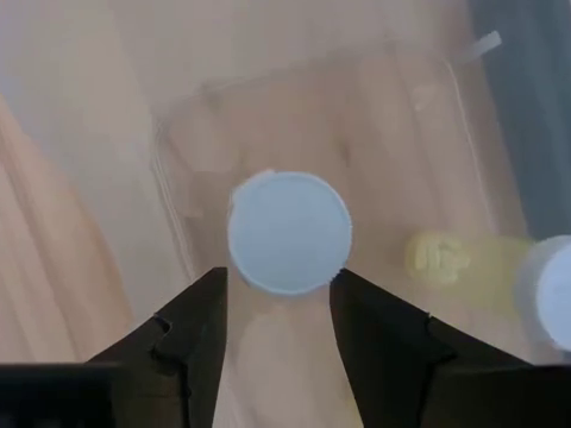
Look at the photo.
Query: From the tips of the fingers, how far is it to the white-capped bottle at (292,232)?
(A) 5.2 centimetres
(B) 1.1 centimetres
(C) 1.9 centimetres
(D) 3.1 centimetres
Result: D
